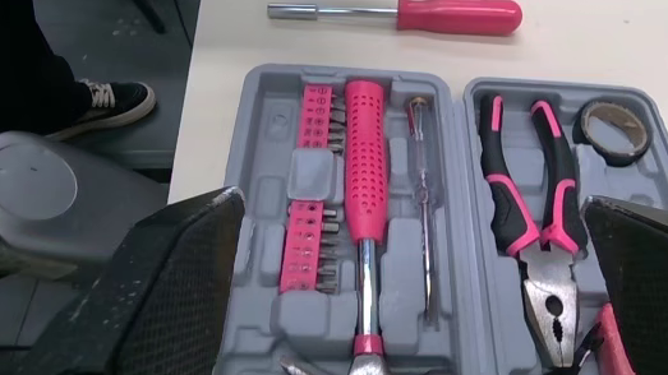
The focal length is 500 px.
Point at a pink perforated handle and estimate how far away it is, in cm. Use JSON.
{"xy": [365, 193], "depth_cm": 24.8}
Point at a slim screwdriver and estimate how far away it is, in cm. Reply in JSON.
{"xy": [450, 15], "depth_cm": 34.0}
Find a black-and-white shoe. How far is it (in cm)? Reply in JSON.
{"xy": [120, 105], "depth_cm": 108.1}
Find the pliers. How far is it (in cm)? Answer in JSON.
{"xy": [544, 251], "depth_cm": 24.3}
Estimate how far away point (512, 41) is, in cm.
35.0
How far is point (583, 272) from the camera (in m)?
0.24
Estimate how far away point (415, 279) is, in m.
0.23
